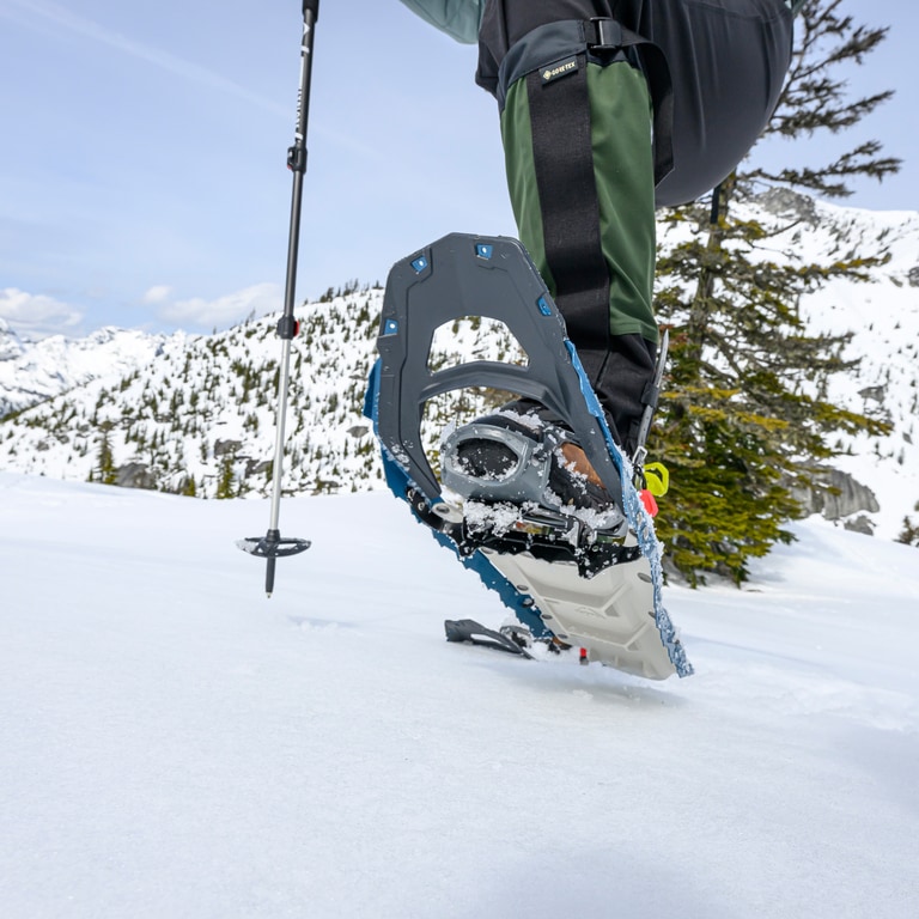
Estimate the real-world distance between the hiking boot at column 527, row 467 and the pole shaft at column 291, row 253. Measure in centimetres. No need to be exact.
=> My estimate is 81 cm.
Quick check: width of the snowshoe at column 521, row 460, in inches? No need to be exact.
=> Close to 8 in.
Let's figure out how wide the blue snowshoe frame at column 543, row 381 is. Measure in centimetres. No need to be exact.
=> Around 20 cm across.
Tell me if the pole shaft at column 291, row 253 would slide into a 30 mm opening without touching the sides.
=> yes
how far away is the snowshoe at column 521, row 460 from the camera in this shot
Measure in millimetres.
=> Maybe 787 mm.
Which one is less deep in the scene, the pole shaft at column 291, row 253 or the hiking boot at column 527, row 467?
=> Closer: the hiking boot
